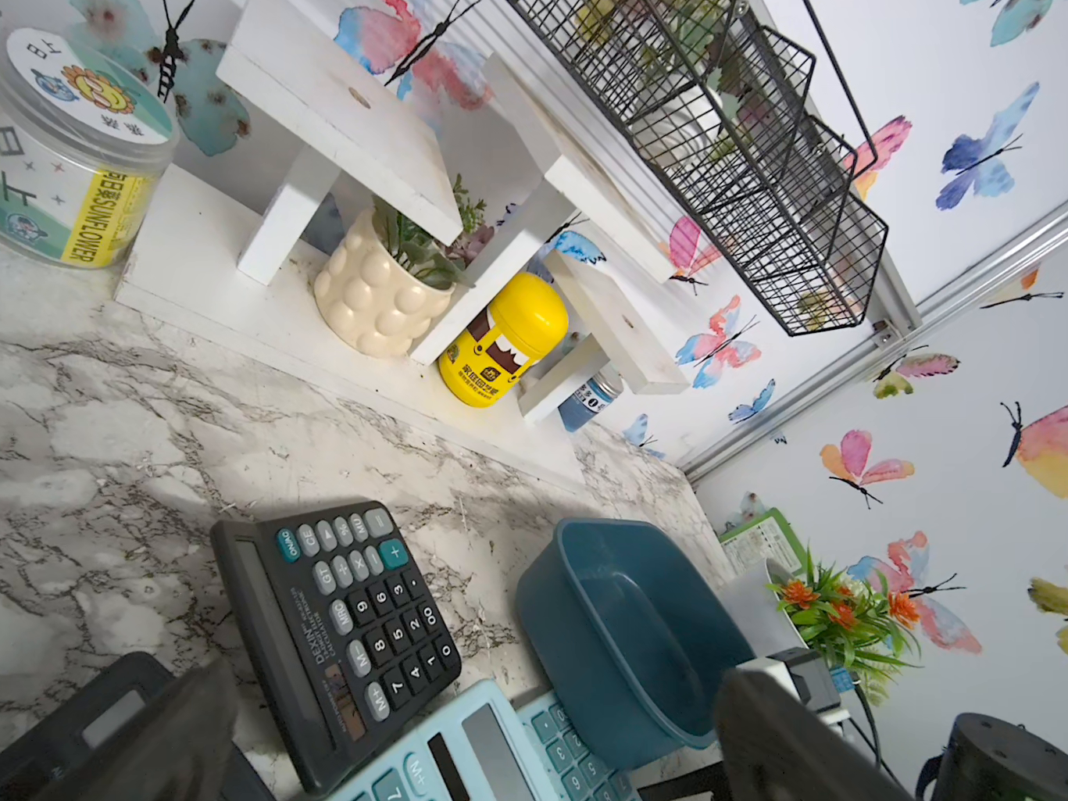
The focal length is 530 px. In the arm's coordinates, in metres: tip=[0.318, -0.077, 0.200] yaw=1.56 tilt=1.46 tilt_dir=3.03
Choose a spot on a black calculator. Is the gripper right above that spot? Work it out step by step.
Black calculator: at (349, 642)
Going straight down, the gripper lands: below the image
Offset right in the image ≈ 0.056 m
Offset up in the image ≈ 0.106 m
Image right, in the arm's axes = (cos(yaw), sin(yaw)) = (cos(1.56), sin(1.56)) = (0.011, 1.000)
Image up, in the arm's axes = (-sin(yaw), cos(yaw)) = (-1.000, 0.011)
Move = offset right * image right + offset up * image up = 0.056 * (0.011, 1.000) + 0.106 * (-1.000, 0.011) = (-0.105, 0.057) m
New position = tip + move = (0.318, -0.077) + (-0.105, 0.057) = (0.213, -0.020) m
Distance to move = sqrt((-0.105)^2 + 0.057^2) = 0.119 m
Lined up (within 0.02 m)? 0.119 >= 0.02, so no
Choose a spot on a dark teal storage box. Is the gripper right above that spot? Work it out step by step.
Dark teal storage box: at (635, 638)
Going straight down, the gripper lands: below the image
Offset right in the image ≈ 0.346 m
Offset up in the image ≈ 0.226 m
Image right, in the arm's axes = (cos(yaw), sin(yaw)) = (cos(1.56), sin(1.56)) = (0.011, 1.000)
Image up, in the arm's axes = (-sin(yaw), cos(yaw)) = (-1.000, 0.011)
Move = offset right * image right + offset up * image up = 0.346 * (0.011, 1.000) + 0.226 * (-1.000, 0.011) = (-0.222, 0.348) m
New position = tip + move = (0.318, -0.077) + (-0.222, 0.348) = (0.096, 0.271) m
Distance to move = sqrt((-0.222)^2 + 0.348^2) = 0.413 m
Lined up (within 0.02 m)? 0.413 >= 0.02, so no
